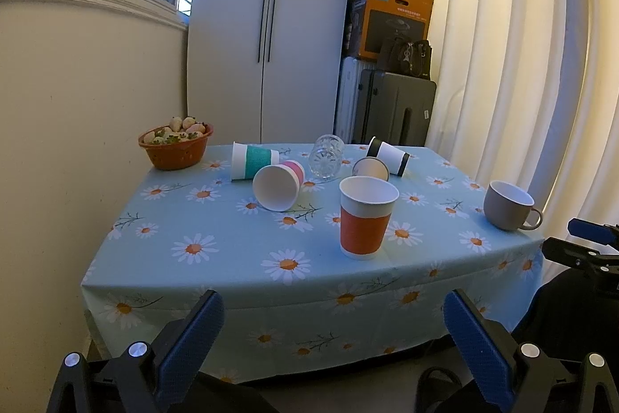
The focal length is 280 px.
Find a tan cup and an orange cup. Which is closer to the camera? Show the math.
Tan cup: at (508, 206), depth: about 41.9 cm
Orange cup: at (367, 197), depth: about 33.0 cm
Depths: 33.0 < 41.9
Closer: orange cup
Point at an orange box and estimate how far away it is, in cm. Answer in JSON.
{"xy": [384, 8], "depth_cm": 121.7}
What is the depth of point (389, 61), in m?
1.295
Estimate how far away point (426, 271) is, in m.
0.363
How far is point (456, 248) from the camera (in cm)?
39.3
